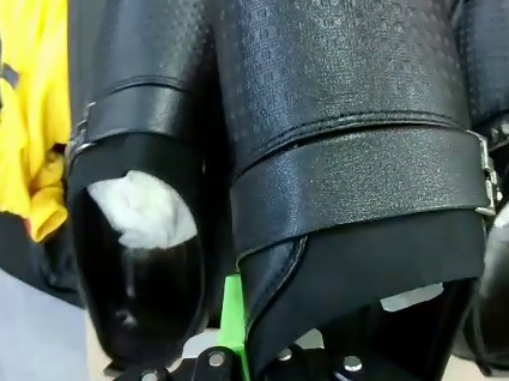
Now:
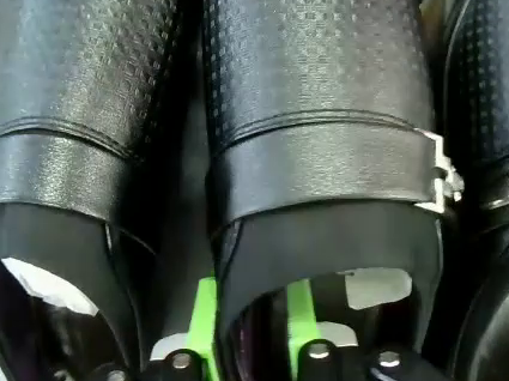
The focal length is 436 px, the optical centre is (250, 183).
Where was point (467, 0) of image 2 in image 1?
[459, 7]
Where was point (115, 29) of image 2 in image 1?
[204, 17]
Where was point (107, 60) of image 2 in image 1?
[199, 39]
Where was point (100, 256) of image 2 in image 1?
[193, 176]
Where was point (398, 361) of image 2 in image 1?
on the gripper
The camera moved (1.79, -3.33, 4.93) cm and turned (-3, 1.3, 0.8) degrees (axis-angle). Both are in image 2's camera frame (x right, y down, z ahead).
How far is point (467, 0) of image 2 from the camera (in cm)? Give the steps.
Same point in image 1: (459, 7)
Lens distortion: too large to triangulate
Estimated depth: about 16.8 cm
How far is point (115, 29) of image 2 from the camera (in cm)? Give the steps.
Same point in image 1: (204, 17)
Lens distortion: too large to triangulate
Estimated depth: about 13.1 cm
